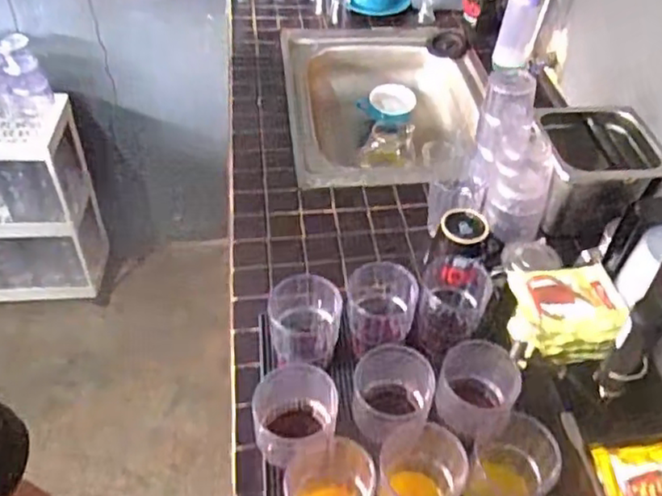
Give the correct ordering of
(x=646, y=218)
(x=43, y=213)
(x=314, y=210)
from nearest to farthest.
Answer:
1. (x=646, y=218)
2. (x=314, y=210)
3. (x=43, y=213)

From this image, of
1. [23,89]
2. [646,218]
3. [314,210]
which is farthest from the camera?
[23,89]

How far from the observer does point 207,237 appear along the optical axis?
212.5 centimetres

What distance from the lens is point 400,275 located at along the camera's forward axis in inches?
29.43

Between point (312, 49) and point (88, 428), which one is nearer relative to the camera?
point (312, 49)

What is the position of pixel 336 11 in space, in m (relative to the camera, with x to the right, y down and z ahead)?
(0.013, -0.553, 1.460)

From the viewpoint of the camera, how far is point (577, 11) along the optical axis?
1.160 m

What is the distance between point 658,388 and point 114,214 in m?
1.736

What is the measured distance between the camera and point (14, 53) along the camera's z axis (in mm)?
1533

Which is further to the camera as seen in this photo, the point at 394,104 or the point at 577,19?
the point at 394,104

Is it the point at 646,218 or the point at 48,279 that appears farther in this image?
the point at 48,279

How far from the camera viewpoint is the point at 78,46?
5.415 feet

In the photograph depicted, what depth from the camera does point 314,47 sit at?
1.377 metres

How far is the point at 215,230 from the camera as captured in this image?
6.869 ft

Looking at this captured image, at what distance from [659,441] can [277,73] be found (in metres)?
0.929

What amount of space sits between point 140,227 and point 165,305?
0.269 meters

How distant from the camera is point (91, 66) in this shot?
1714mm

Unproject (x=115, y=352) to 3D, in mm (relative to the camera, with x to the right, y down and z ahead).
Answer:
(-595, 285, 1895)

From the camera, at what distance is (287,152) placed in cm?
111.7

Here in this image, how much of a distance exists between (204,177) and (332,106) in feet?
2.316

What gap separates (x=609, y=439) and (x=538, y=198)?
0.336 meters

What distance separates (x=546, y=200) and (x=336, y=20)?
821 mm

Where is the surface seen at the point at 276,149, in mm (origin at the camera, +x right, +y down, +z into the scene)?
(-93, -173, 1123)
